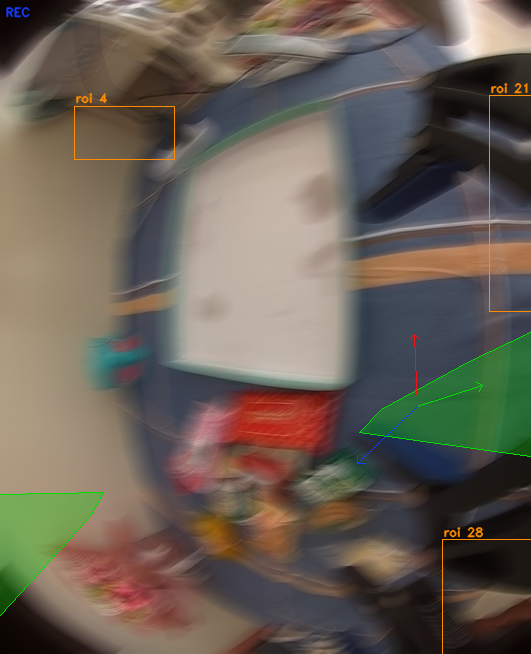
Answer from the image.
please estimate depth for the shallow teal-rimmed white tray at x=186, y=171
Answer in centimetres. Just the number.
29.9
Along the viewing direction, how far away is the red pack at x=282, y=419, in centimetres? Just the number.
22.0
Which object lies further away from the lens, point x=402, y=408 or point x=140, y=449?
point x=140, y=449
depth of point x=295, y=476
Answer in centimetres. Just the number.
22.0
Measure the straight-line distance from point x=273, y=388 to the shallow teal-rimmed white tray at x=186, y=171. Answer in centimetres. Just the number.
32.2
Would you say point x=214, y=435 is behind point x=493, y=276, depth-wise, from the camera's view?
Yes.
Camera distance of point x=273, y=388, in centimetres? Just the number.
25.0
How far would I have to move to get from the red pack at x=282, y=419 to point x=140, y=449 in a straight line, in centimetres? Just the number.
42.4
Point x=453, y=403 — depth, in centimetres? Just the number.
16.2
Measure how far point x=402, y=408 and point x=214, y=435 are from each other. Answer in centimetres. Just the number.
19.6
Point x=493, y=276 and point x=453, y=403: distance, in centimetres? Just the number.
10.7
